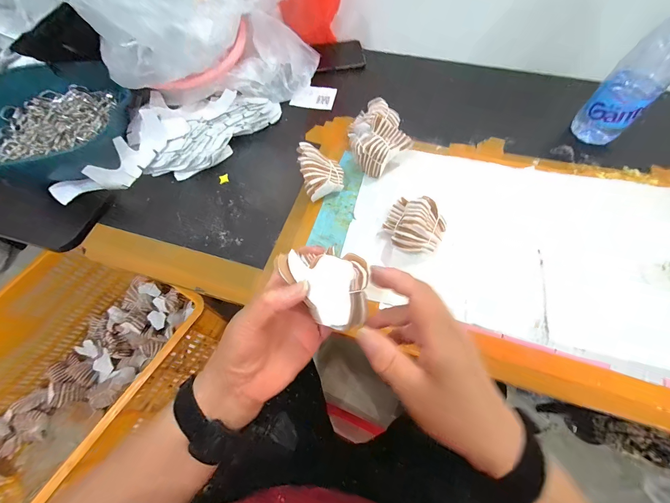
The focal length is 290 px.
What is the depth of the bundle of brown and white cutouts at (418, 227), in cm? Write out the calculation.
Opposite edges: (382, 225), (446, 225)
Actual size ≈ 8.6 cm
Apparent size = 446 − 382 = 64 px
Depth = focal length × actual size / apparent size = 290 × 8.6 / 64 = 39.0 cm
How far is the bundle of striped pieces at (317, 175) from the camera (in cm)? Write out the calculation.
Opposite edges: (301, 141), (316, 201)
Actual size ≈ 9.0 cm
Apparent size = √((316 − 301)² + (201 − 141)²) = 62 px
Depth = focal length × actual size / apparent size = 290 × 9.0 / 62 = 42.1 cm
